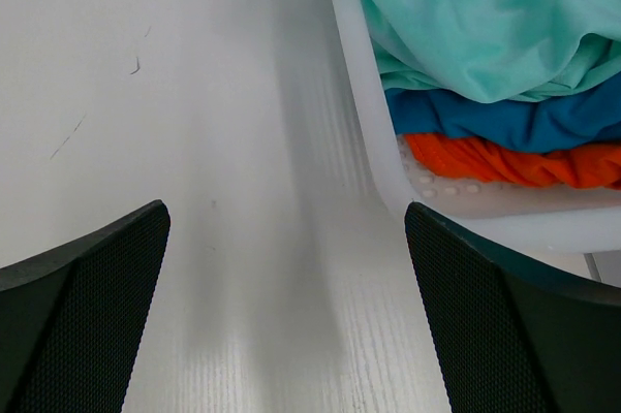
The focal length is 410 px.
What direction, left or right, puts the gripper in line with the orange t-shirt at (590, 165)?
right

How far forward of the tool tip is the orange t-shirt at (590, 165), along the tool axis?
approx. 2.1 in

